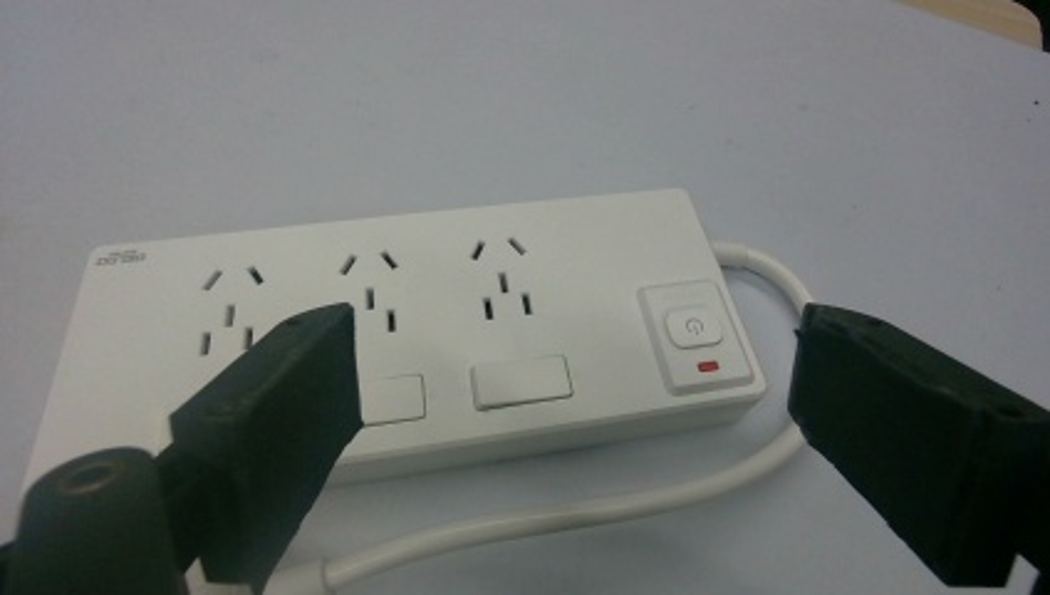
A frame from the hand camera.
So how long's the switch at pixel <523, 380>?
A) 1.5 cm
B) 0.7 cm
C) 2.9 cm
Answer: C)
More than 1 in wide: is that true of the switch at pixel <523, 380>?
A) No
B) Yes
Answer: A)
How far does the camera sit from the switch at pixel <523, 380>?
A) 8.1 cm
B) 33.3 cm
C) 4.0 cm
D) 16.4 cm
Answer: D)
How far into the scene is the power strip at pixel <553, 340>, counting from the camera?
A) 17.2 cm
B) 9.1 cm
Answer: A)
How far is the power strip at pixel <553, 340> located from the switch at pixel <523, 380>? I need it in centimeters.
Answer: 1.7 cm
